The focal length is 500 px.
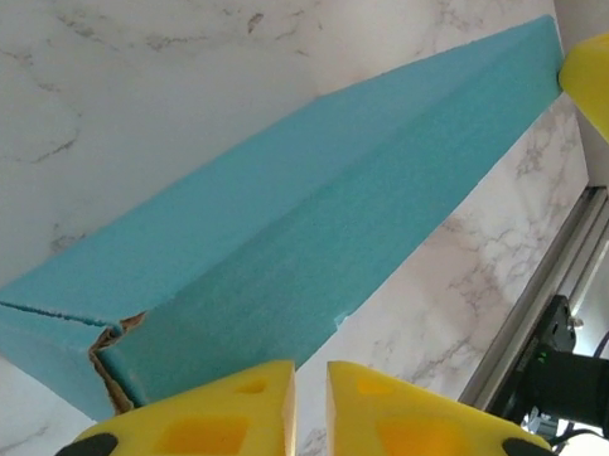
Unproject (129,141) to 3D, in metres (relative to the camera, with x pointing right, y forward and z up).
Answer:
(-0.073, 0.206, 0.036)

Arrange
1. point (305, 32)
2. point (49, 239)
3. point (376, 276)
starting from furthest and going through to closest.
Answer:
1. point (305, 32)
2. point (49, 239)
3. point (376, 276)

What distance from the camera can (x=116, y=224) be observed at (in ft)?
0.623

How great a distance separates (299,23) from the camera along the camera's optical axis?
27.3 cm

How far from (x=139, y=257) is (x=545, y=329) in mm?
465

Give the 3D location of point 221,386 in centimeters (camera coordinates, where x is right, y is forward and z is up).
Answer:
(-1.3, 7.9, -2.6)

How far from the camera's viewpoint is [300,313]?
10.2 centimetres

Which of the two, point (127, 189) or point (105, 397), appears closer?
point (105, 397)

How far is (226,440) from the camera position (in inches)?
2.79

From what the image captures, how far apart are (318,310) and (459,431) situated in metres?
0.044

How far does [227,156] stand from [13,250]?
0.098 metres

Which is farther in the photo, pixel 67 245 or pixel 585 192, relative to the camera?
pixel 585 192

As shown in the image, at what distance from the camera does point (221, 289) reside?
0.090 meters

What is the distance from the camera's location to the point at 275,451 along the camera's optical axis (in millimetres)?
62

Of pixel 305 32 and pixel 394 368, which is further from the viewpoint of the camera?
pixel 394 368

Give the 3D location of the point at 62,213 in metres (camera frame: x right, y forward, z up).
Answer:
(-0.092, 0.188, 0.006)

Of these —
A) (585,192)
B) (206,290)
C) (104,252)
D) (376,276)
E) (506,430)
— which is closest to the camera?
(506,430)

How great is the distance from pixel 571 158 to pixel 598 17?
0.523 feet

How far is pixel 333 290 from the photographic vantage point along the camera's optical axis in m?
0.108

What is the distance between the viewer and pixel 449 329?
378 millimetres

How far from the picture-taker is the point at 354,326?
0.994ft

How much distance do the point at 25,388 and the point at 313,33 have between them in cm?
22.4

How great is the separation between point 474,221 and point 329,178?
1.066ft
